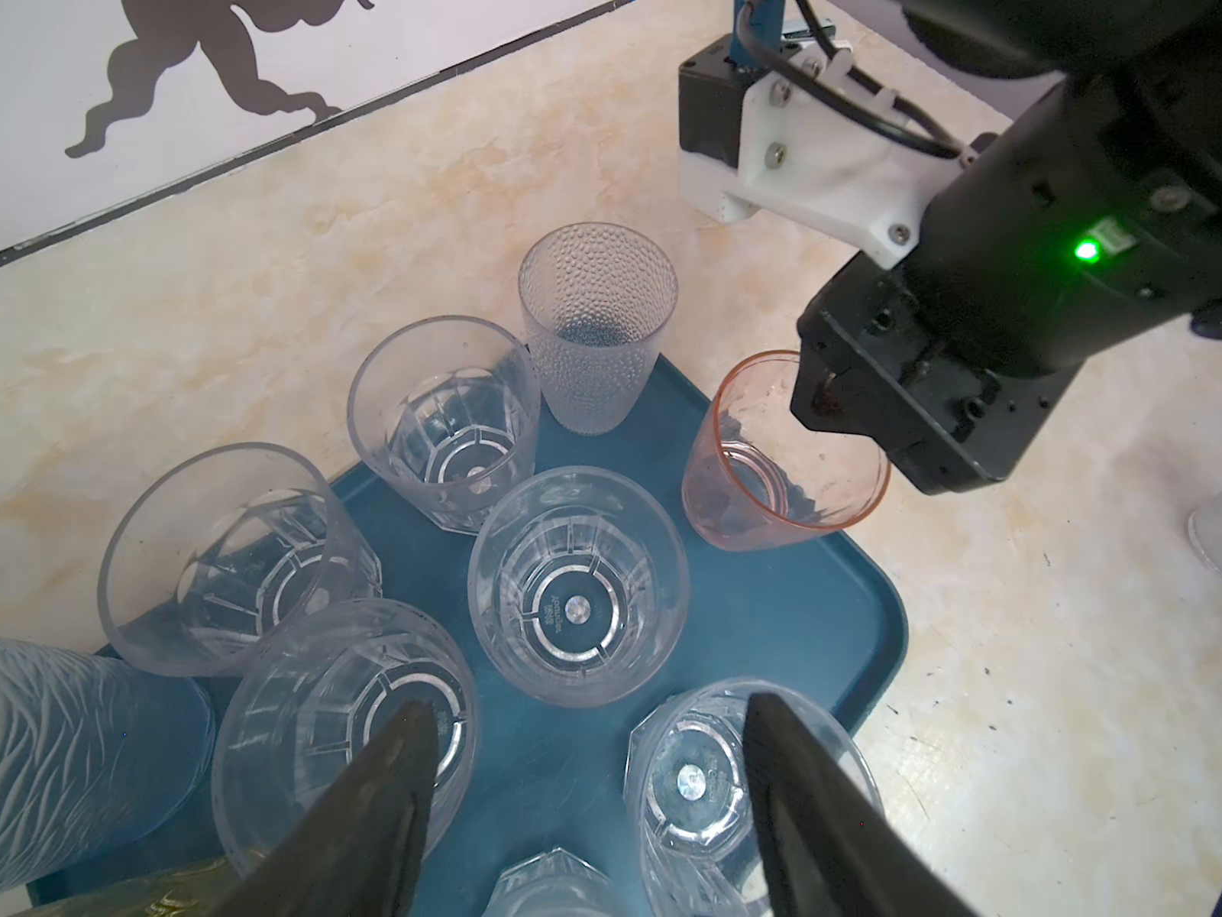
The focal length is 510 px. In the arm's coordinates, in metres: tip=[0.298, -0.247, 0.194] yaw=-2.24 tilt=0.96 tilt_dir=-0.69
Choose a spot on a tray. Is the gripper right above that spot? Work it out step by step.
Tray: pixel (794, 613)
Spot straight below the gripper: (572, 730)
Error right in the image ~ 0.121 m
Error up in the image ~ 0.051 m
Image right, in the arm's axes = (cos(yaw), sin(yaw)) = (cos(-2.24), sin(-2.24)) = (-0.620, -0.784)
Image up, in the arm's axes = (-sin(yaw), cos(yaw)) = (0.784, -0.620)
Move = error right * image right + error up * image up = 0.121 * (-0.620, -0.784) + 0.051 * (0.784, -0.620) = (-0.035, -0.126) m
Goal = tip + move = (0.298, -0.247) + (-0.035, -0.126) = (0.263, -0.373) m
Length of the move = sqrt((-0.035)**2 + (-0.126)**2) = 0.131 m
Lined up (within 0.02 m)? 0.131 >= 0.02, so no
